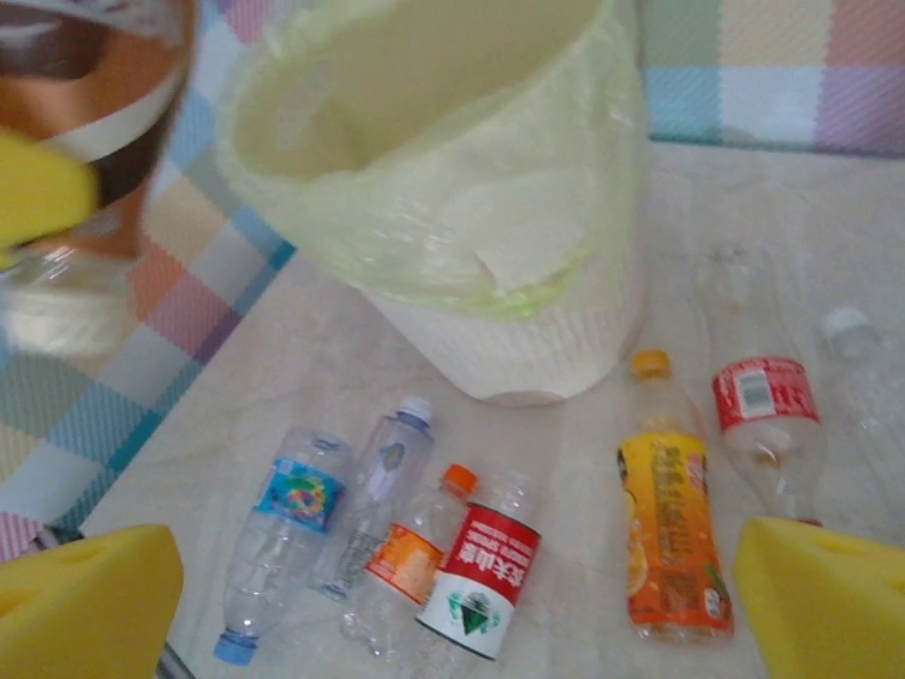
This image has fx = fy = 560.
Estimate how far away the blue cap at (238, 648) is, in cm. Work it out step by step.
Real span ≈ 3.1 cm
Endpoints: (217, 643), (254, 653)
Span in pixels = √((254 − 217)² + (653 − 643)²) = 38 px
Distance = focal length × real span / span in pixels = 560 × 3.1 / 38 = 45.7 cm
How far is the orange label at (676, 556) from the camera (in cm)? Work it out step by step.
Real span ≈ 11.9 cm
Endpoints: (668, 434), (681, 625)
Span in pixels = √((681 − 668)² + (625 − 434)²) = 191 px
Distance = focal length × real span / span in pixels = 560 × 11.9 / 191 = 34.9 cm
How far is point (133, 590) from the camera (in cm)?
8.2
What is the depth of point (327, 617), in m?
0.475
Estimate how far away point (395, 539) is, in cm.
42.8
